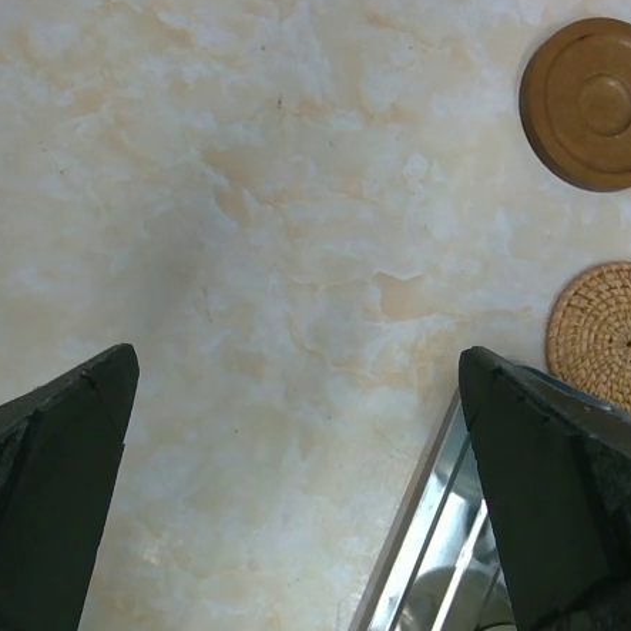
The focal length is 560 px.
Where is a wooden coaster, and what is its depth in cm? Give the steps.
Pixel: (603, 97)
Edge pixels: (603, 19), (603, 190)
Span in the image = 190 − 19 = 171 px
Actual span ≈ 10.9 cm
Distance from the camera = focal length × actual span / span in the image = 560 × 10.9 / 171 = 35.7 cm
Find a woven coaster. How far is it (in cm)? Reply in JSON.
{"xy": [624, 335], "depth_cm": 34.2}
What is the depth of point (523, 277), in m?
0.339
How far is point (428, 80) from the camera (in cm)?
33.8
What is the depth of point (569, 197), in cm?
34.7
